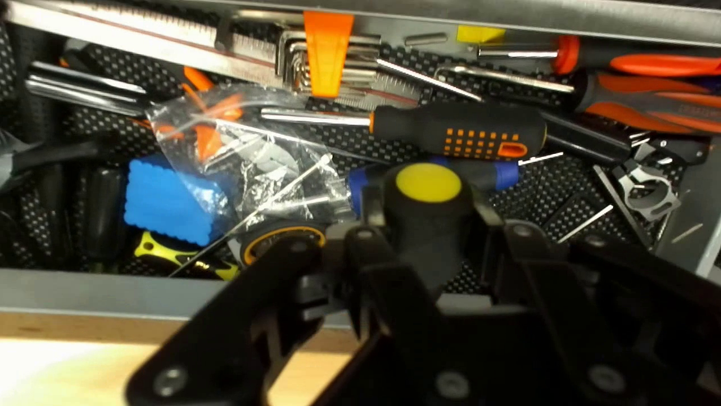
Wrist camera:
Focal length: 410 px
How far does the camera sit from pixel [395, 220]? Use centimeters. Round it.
16 centimeters.
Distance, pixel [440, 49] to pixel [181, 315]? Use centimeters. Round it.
approx 23 centimeters
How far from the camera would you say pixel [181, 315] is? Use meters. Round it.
Estimated at 0.23 meters.
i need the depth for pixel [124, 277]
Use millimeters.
I'd estimate 264 millimeters.
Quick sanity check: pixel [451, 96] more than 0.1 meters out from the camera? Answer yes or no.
yes
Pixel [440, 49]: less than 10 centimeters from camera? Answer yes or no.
no
